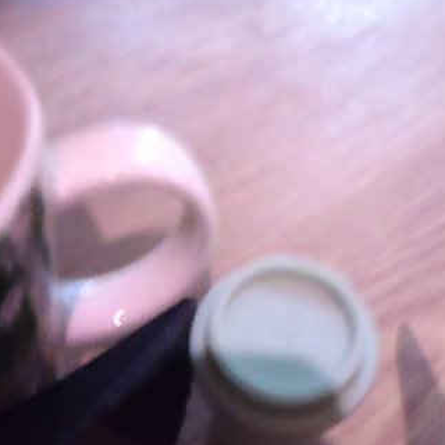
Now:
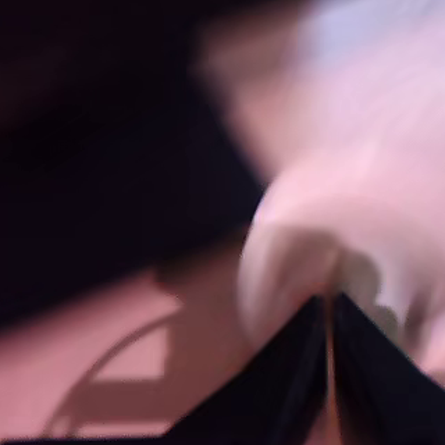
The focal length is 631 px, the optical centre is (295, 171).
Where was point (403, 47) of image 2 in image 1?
[94, 23]
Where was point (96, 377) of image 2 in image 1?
out of view
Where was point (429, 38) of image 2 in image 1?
[134, 14]
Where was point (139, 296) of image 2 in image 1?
out of view
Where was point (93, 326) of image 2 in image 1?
out of view
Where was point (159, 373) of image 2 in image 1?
out of view
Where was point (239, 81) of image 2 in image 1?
out of view
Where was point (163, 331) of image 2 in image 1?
out of view
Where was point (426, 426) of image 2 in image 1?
on the gripper
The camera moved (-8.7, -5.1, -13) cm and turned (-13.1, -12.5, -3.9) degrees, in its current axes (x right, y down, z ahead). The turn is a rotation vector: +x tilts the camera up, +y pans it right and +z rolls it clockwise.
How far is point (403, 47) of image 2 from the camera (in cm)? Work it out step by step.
In image 1: (94, 23)
Lens distortion: small
Corrected for the turn = (94, 23) rotated by (13.1, 12.5, 3.9) degrees = (244, -140)
Disparity in y = -140 - 47 = -187 px
Pixels from centre = -140 - 171 = -311 px
Depth = (focal length * move down - pixels from centre * move ahead) / disparity = (631 * (-5.1) - (-311) * (-13)) / (-187) = (-3218.1 - 4043) / (-187) = -7261.1 / (-187) = 38.8 cm
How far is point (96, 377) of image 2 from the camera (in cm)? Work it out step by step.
In image 1: out of view, so can't triangulate
Depth ≈ 27.5 cm
